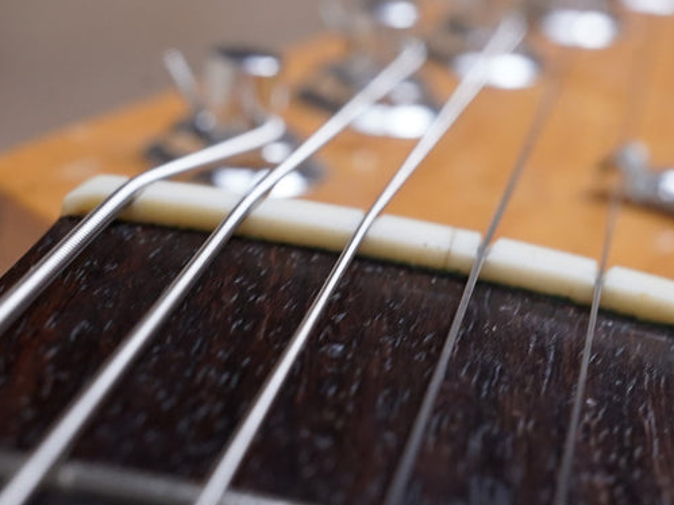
From the viewpoint of this photo, the tuning peg at pixel x=231, y=114 is 11.6 centimeters away.
From the viewpoint of this photo, the point at x=161, y=358 is 8.2 centimeters away.
From the viewpoint of this photo, the point at x=53, y=60 is 11.2 centimeters away.
From the viewpoint of this photo, the point at x=426, y=253 is 9.4 centimeters away.
From the viewpoint of this photo, the point at x=477, y=442 is 8.1 centimeters away.
